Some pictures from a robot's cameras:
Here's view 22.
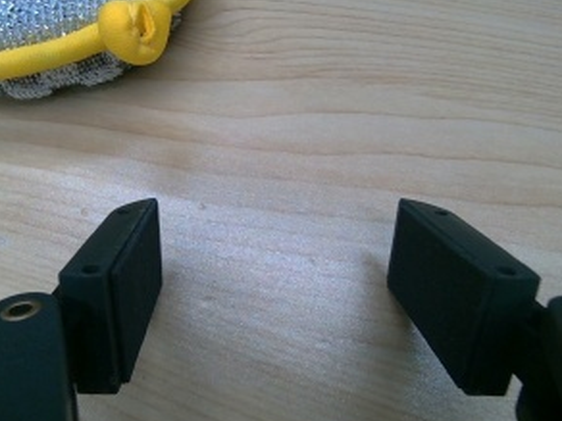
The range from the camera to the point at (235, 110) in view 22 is 5 inches.
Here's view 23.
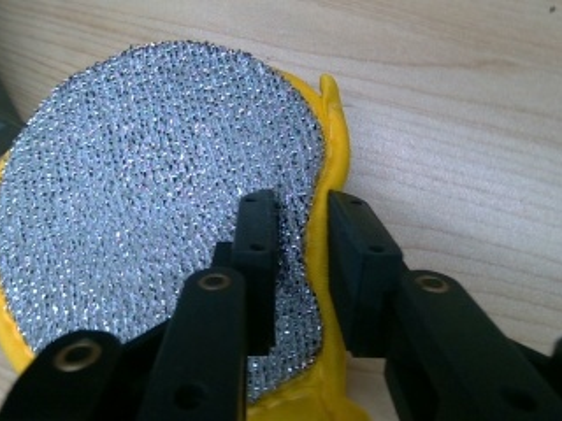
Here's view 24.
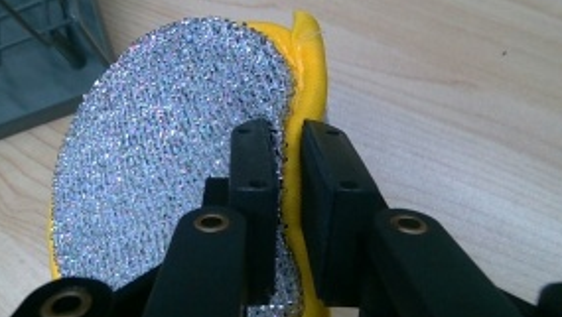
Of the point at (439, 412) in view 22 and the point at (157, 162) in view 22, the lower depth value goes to the point at (439, 412) in view 22.
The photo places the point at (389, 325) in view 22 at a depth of 4 inches.
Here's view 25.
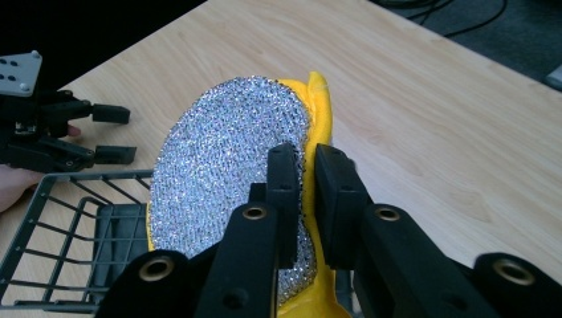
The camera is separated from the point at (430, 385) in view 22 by 4 inches.
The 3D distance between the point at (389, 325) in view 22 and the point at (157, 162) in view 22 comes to 3 inches.
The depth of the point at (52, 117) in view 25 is 12 inches.
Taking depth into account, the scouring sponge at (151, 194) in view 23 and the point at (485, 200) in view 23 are 4 inches apart.
